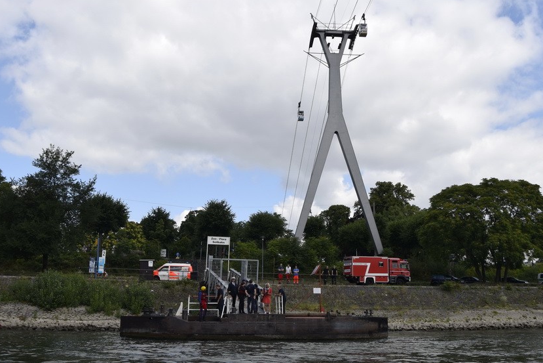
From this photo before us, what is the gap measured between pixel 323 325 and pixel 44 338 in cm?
1355

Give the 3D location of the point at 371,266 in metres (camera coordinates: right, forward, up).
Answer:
(9.37, 53.36, -8.00)

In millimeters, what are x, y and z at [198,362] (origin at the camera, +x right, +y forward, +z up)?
(-2486, 19523, -6141)

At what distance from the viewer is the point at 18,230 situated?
150 feet

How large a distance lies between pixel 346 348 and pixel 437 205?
122 feet

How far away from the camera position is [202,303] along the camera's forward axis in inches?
1125

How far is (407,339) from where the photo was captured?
30.8 meters

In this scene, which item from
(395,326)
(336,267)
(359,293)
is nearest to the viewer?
(395,326)

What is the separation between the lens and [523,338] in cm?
3183

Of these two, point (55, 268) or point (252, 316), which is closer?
point (252, 316)

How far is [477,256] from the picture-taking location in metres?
55.2

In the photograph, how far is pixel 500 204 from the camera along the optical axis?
55.6 metres

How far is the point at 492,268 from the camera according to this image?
72.0 meters

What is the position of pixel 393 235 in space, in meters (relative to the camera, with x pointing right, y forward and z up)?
(16.44, 75.92, -7.29)

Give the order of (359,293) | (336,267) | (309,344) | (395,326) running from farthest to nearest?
1. (336,267)
2. (359,293)
3. (395,326)
4. (309,344)

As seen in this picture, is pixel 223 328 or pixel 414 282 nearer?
pixel 223 328

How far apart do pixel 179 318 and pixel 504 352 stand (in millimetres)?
14924

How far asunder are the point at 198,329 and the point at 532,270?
181 ft

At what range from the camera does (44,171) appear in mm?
49366

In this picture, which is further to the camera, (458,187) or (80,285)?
(458,187)

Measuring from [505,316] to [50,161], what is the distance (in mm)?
39585

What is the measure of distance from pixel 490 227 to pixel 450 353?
33.3 metres

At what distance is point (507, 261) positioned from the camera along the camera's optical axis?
53754mm
